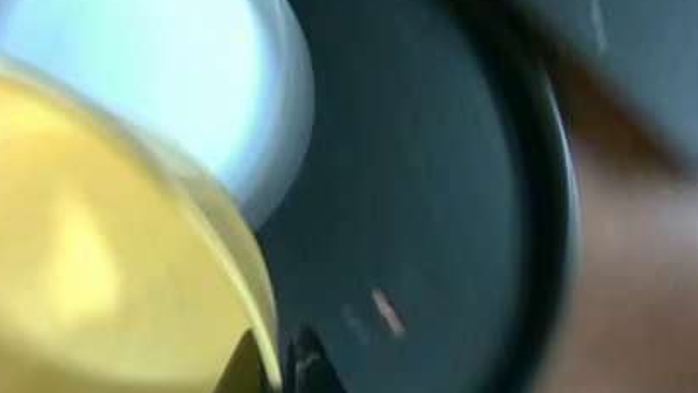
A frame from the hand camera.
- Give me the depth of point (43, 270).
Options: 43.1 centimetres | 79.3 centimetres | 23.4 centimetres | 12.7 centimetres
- 12.7 centimetres
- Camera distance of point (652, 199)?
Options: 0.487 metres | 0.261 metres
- 0.261 metres
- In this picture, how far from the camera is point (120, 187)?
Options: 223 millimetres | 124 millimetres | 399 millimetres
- 124 millimetres
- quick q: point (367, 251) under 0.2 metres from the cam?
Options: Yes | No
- No
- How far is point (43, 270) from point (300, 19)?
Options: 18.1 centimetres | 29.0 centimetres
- 18.1 centimetres
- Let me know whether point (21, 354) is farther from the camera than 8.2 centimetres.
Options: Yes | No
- Yes
